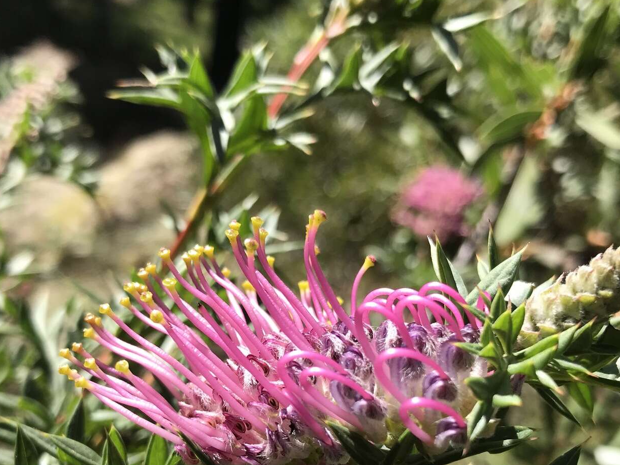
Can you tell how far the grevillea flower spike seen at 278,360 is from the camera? Approx. 15.6 cm
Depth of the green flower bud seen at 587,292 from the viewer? Approx. 14.1 cm
